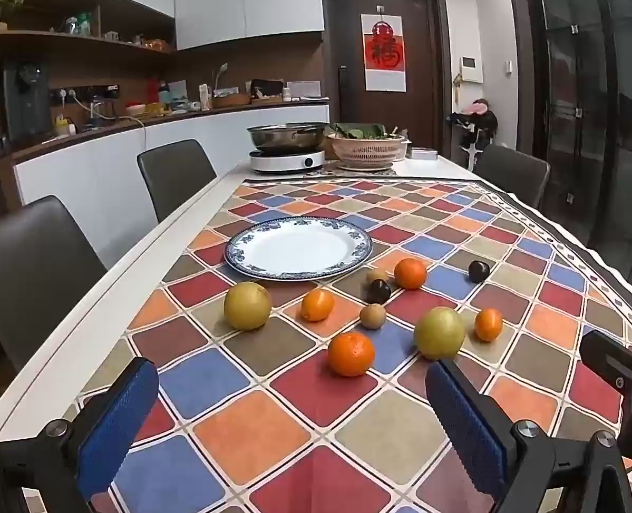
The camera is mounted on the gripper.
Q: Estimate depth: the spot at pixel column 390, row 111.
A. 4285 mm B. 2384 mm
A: B
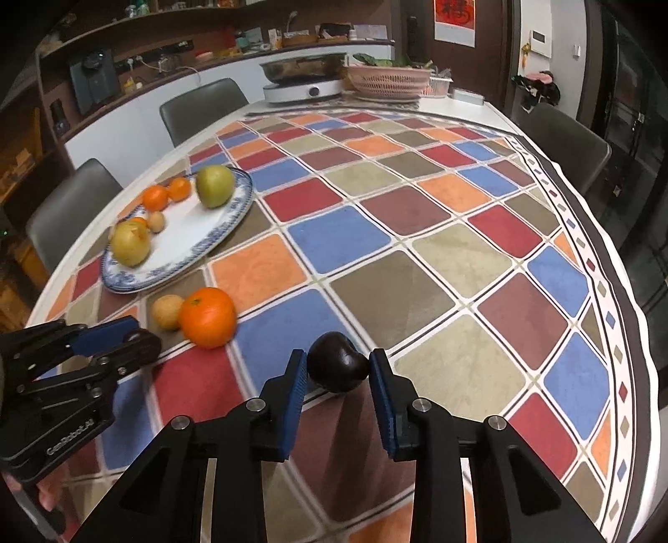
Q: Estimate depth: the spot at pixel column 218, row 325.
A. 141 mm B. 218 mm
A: A
